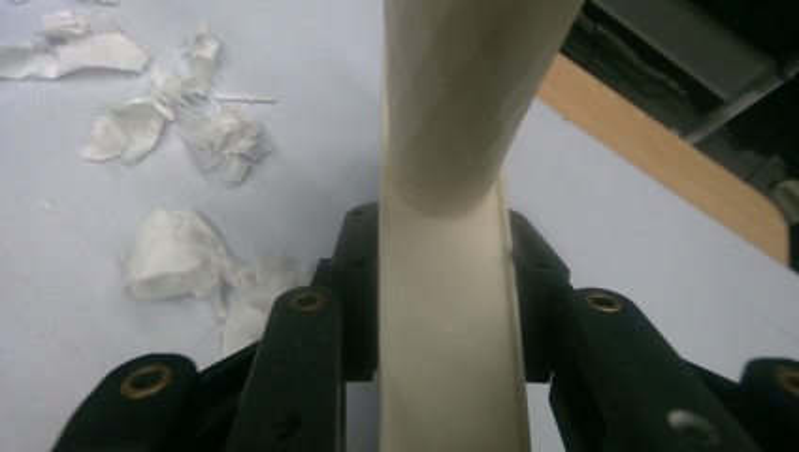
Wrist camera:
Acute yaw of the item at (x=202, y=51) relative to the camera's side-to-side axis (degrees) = 85
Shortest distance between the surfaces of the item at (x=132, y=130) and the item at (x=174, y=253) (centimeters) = 3.0
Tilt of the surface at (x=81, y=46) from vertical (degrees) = 89
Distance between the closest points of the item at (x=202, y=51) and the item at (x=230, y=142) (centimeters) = 1.1
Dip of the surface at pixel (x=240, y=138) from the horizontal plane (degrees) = 1
